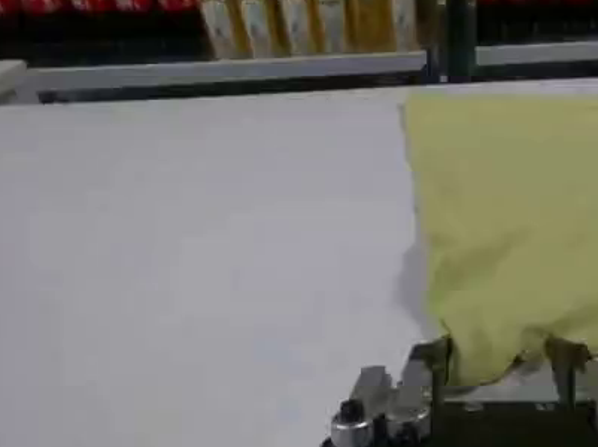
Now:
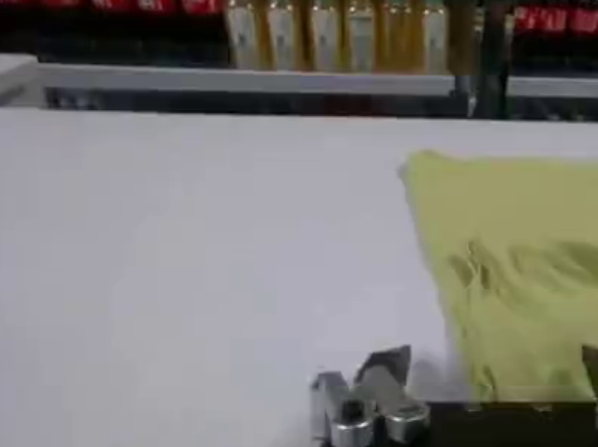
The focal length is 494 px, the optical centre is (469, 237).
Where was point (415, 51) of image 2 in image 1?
[385, 29]
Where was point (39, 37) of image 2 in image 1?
[27, 44]
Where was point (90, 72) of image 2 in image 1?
[77, 73]
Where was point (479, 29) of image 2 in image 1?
[443, 2]
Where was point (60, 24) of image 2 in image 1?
[44, 30]
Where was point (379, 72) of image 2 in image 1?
[352, 52]
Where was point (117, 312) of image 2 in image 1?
[105, 257]
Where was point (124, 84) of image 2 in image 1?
[111, 82]
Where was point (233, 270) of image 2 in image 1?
[201, 221]
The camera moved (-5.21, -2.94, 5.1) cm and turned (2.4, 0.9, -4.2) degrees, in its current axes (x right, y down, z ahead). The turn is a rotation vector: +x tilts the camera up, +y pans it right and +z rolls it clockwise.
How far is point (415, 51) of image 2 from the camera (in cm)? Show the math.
In image 1: (385, 29)
Lens distortion: small
With the camera's turn undone = (385, 29) rotated by (-2.4, -0.9, 4.2) degrees = (393, 47)
Shift in x = 393 - 415 = -22 px
Pixels from centre = 393 - 469 = -76 px
Depth = (focal length * move right - pixels from centre * move ahead) / shift = (494 * (-5.21) - (-76) * 5.1) / (-22) = (-2573.74 - (-387.6)) / (-22) = -2186.14 / (-22) = 99.4 cm
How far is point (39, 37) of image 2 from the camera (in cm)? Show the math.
In image 1: (27, 44)
Lens distortion: small
With the camera's turn undone = (27, 44) rotated by (-2.4, -0.9, 4.2) degrees = (35, 33)
Shift in x = 35 - 39 = -4 px, too small to triangulate
Estimated depth: about 85.1 cm
